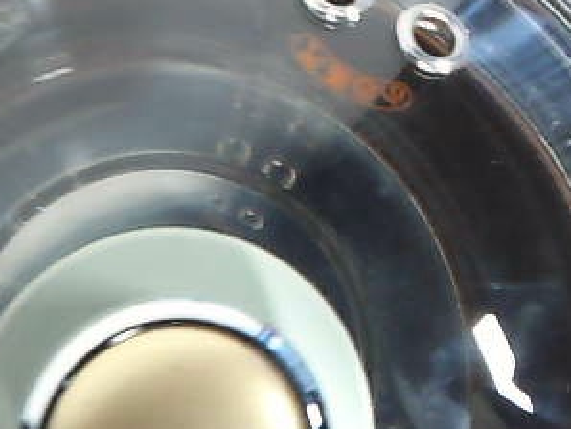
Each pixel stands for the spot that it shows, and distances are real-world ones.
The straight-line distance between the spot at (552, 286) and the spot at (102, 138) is 5.4 in.
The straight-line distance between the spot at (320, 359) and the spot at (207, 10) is 4.3 in.
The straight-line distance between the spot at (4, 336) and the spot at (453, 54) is 4.2 in.
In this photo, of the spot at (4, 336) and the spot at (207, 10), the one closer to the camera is the spot at (4, 336).
